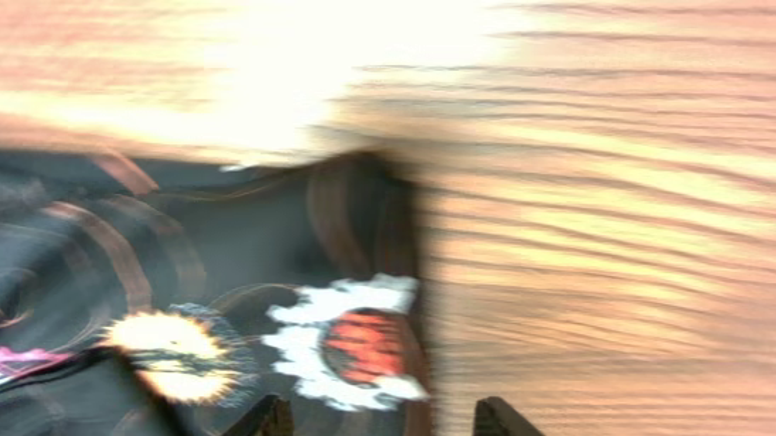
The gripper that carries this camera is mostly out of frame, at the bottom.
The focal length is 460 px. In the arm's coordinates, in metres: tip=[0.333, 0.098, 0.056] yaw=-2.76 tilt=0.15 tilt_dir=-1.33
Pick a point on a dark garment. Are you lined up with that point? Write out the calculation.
Dark garment: pixel (248, 268)
Going straight down, the gripper lands at: (378, 334)
Error right in the picture ≈ -0.036 m
Error up in the picture ≈ 0.020 m
Picture right, in the arm's axes = (cos(yaw), sin(yaw)) = (cos(-2.76), sin(-2.76)) = (-0.928, -0.372)
Picture up, in the arm's axes = (-sin(yaw), cos(yaw)) = (0.372, -0.928)
Move = error right × picture right + error up × picture up = -0.036 × (-0.928, -0.372) + 0.020 × (0.372, -0.928) = (0.041, -0.005) m
Target = tip + move = (0.333, 0.098) + (0.041, -0.005) = (0.374, 0.093) m
Distance to move = √(0.041² + (-0.005)²) = 0.041 m
Lined up (within 0.02 m)? 0.041 ≥ 0.02, so no
